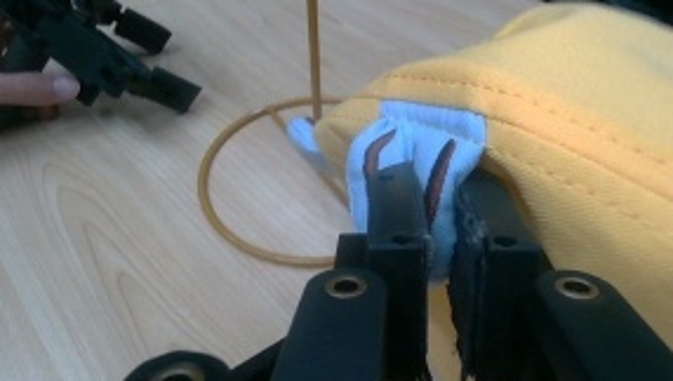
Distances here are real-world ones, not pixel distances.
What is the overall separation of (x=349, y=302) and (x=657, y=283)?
64 millimetres

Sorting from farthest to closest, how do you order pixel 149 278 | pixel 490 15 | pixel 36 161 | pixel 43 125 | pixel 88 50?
pixel 490 15 → pixel 43 125 → pixel 36 161 → pixel 88 50 → pixel 149 278

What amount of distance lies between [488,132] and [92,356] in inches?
9.54

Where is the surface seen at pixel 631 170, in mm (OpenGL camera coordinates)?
(55, 4, -91)

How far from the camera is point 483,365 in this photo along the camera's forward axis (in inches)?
3.11

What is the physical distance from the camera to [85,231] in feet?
1.051

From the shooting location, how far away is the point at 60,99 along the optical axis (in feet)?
1.196

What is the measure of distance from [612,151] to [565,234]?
0.019m

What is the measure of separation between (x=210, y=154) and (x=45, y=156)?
11.3 centimetres

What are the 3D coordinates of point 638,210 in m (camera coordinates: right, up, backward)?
(0.057, -0.004, -0.091)

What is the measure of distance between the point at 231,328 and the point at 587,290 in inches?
9.01

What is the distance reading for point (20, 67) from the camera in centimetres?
35.8

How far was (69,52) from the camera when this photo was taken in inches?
13.27

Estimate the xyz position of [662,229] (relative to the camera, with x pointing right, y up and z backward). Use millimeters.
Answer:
(61, -7, -90)

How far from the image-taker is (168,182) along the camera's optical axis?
348mm

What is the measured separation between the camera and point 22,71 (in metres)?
0.357

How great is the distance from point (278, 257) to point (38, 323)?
127mm

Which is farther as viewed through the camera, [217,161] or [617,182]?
[217,161]

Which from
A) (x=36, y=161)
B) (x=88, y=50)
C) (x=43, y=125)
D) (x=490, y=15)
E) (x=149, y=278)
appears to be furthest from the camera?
(x=490, y=15)

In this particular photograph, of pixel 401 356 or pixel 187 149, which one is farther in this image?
pixel 187 149

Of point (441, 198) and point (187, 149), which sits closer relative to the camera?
point (441, 198)

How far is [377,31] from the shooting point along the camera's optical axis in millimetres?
480

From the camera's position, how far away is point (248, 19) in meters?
0.499
